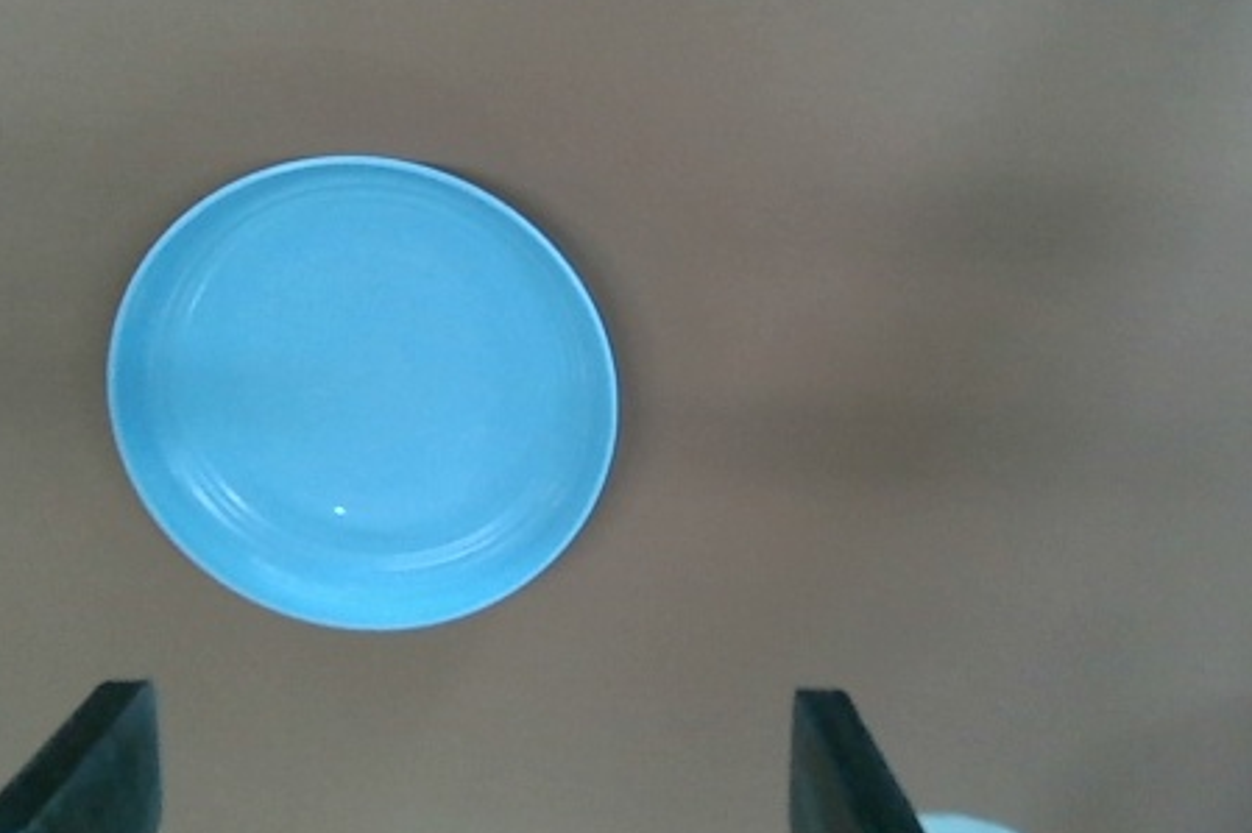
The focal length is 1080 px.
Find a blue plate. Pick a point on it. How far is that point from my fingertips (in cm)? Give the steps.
Where the fingertips would meet: pixel (485, 714), depth ≈ 16.4 cm
Blue plate: pixel (366, 374), depth ≈ 43.6 cm
Forward = object depth - fingertip depth = 43.6 - 16.4 = 27.2 cm
Right of the fingertips ≈ -6.6 cm
Down from the fingertips ≈ -3.8 cm
Total distance = √(forward² + right² + down²) = √(27.2² + (-6.6)² + (-3.8)²) = 28.2 cm
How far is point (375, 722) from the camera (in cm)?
49.1
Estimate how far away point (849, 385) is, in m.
0.438
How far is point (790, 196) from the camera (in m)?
0.415
